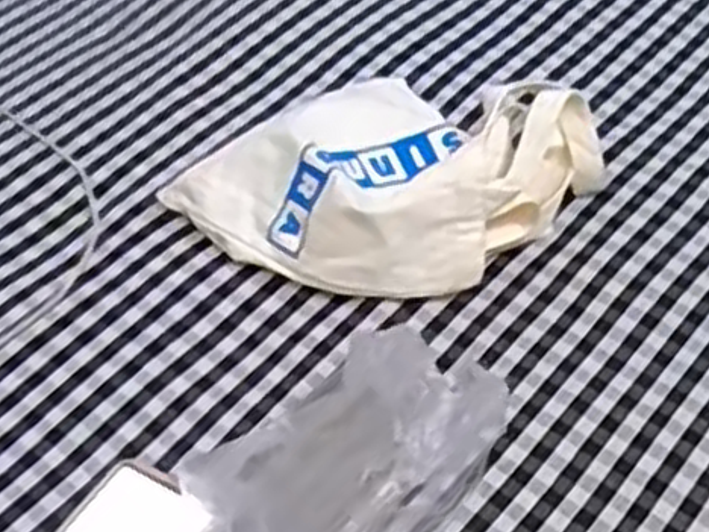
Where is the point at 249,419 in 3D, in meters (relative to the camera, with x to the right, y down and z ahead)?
(-0.070, 0.103, 0.728)

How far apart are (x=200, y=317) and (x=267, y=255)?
2.61 inches

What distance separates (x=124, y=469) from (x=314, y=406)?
0.127 metres

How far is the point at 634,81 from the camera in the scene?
3.099 feet

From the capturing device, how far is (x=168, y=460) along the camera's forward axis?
718mm

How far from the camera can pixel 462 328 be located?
0.773m

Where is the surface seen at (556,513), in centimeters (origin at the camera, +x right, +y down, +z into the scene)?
(12.7, 15.5, 65.6)

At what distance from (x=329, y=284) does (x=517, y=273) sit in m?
0.143

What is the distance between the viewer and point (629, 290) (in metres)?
0.775

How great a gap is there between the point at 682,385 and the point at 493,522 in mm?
167

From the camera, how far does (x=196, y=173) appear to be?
856 millimetres

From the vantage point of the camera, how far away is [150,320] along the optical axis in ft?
2.634

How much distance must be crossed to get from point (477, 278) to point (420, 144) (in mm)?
133

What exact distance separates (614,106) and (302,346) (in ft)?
1.201

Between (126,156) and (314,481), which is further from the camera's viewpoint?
(126,156)

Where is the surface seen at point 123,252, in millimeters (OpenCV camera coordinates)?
(-177, -10, 853)

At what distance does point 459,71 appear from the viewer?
0.975 m

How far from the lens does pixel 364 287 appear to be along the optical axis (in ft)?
2.548

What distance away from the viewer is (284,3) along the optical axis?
1065mm
